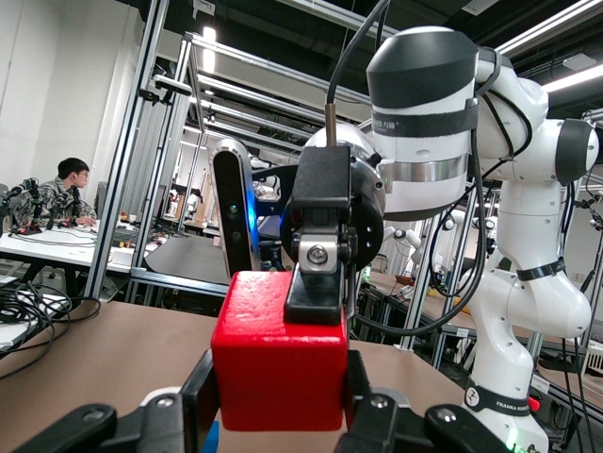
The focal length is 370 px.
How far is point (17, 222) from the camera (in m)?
1.915
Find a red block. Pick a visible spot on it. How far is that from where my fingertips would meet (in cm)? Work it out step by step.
Where the fingertips would meet: pixel (281, 368), depth ≈ 16.4 cm
Red block: pixel (279, 370), depth ≈ 12.8 cm
Forward = object depth - fingertip depth = 12.8 - 16.4 = -3.6 cm
Right of the fingertips ≈ 0.1 cm
Down from the fingertips ≈ -1.3 cm
Distance = sqrt(forward^2 + right^2 + down^2) = sqrt((-3.6)^2 + 0.1^2 + (-1.3)^2) = 3.8 cm
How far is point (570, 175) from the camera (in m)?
0.595
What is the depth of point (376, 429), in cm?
9.8
